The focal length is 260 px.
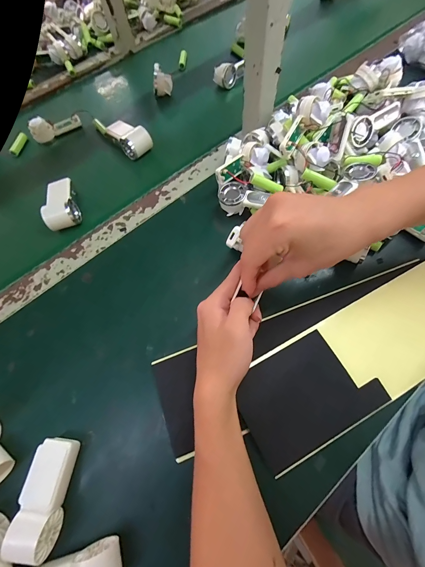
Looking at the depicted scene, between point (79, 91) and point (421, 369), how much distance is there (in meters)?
0.830

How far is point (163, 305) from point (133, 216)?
0.537 ft

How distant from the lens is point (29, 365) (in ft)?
1.041

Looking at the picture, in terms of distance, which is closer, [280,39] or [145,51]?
[280,39]

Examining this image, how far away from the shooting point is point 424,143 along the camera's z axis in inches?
15.37

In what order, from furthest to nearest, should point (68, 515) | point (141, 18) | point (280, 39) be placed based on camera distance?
point (141, 18)
point (280, 39)
point (68, 515)

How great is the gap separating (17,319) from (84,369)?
12.7 centimetres

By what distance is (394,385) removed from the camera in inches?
11.03

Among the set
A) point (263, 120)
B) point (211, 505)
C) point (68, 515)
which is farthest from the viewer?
point (263, 120)

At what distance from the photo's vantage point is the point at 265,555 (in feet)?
0.666

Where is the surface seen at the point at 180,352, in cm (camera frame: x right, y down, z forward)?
(-4.0, 8.5, 31.7)

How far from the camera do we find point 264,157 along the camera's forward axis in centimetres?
38.1

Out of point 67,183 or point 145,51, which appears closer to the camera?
point 67,183

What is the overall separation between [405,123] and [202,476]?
526mm

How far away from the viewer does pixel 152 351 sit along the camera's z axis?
319mm

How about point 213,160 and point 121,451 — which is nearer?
point 121,451

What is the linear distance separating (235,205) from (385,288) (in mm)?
226

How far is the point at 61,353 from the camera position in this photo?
322 mm

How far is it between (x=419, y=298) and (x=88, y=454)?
437 millimetres

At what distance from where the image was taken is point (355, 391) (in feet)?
0.942

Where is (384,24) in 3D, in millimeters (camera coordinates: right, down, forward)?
(558, -838, 832)

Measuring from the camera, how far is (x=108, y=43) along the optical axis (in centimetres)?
61.8

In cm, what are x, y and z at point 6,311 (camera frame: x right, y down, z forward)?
(-28.6, 3.9, 35.7)
